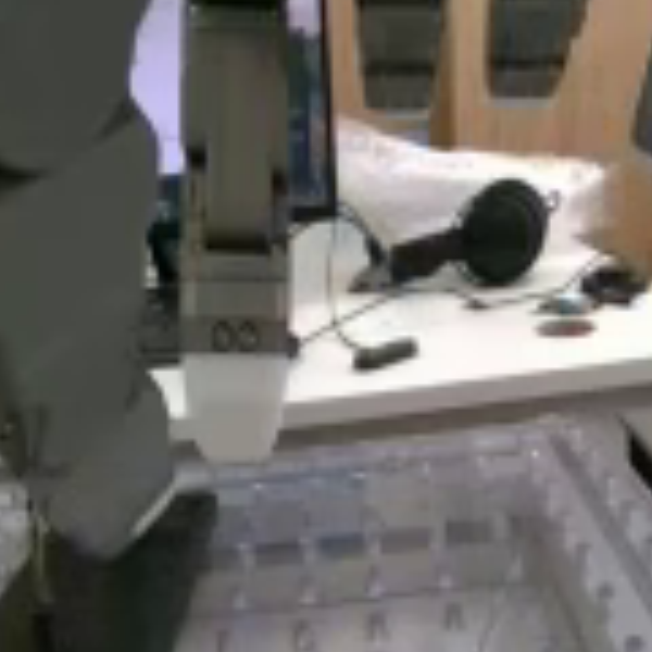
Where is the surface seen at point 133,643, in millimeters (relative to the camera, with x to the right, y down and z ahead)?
(-60, 75, 232)

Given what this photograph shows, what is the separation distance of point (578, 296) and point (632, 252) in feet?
5.949

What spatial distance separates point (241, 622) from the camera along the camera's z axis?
25.1cm

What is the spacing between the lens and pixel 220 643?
241mm

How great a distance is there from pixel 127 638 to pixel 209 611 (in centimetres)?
3.2

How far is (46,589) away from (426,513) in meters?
0.146

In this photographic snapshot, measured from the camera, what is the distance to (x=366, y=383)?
0.678 meters

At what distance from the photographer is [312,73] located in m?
0.960

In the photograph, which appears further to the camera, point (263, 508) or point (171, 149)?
point (171, 149)

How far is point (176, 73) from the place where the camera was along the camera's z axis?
98.8 centimetres

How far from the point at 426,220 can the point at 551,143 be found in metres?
1.548

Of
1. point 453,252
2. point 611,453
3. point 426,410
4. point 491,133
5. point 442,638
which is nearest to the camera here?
point 442,638

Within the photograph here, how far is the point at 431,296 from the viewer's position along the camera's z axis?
940 millimetres

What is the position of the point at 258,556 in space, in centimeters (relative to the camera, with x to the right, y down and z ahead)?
(-2.6, 6.8, 28.7)

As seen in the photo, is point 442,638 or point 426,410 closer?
point 442,638

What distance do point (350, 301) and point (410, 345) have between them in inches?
9.56

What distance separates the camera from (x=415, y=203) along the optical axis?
1.037 meters

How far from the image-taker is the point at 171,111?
3.263ft

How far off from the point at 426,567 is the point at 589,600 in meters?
0.057

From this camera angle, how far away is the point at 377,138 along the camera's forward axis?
3.356ft

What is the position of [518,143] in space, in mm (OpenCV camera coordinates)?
(632, -447, 2435)

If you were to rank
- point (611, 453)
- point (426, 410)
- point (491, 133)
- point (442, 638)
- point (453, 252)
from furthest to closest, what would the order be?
point (491, 133) → point (453, 252) → point (426, 410) → point (611, 453) → point (442, 638)
